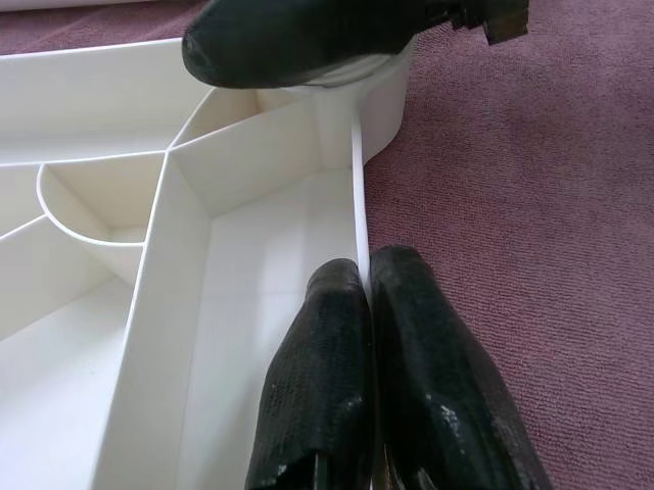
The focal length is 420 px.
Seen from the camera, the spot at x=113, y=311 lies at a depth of 0.15 m.
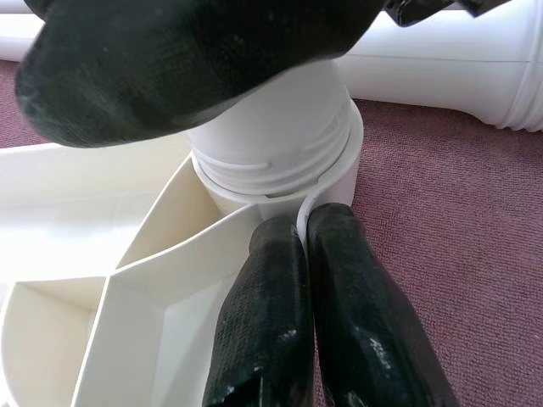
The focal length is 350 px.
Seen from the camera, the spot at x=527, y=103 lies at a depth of 0.12 m.
